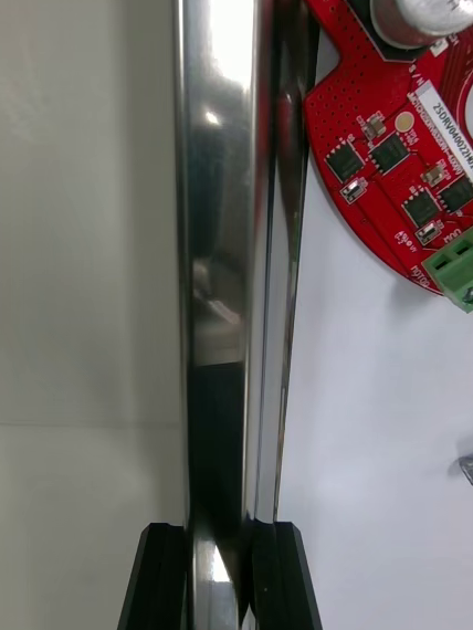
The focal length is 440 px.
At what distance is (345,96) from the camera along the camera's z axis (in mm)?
86

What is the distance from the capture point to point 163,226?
0.302 feet

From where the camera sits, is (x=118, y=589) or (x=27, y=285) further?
(x=118, y=589)

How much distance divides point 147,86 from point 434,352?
90 millimetres

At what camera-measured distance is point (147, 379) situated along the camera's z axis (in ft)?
0.343

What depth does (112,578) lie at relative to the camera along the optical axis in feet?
0.416

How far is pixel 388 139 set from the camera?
0.088 meters

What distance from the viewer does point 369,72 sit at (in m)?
0.084

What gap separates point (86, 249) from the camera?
92 millimetres

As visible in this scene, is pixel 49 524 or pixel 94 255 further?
pixel 49 524

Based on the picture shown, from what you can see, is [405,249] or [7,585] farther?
[7,585]

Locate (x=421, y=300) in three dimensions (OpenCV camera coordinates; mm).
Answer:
(44, -4, 106)

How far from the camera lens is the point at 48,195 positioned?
87mm

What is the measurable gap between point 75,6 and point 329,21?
0.151ft

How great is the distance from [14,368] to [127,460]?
0.037 meters

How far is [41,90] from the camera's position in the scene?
8.1 centimetres

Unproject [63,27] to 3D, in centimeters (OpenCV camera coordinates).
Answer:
(-3.1, -5.2, 7.8)

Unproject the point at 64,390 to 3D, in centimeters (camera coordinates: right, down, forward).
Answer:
(-4.1, 1.8, 10.3)

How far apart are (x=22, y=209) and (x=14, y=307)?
22mm

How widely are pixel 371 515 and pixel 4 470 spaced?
0.340 ft

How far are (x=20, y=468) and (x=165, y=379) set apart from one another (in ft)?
0.150
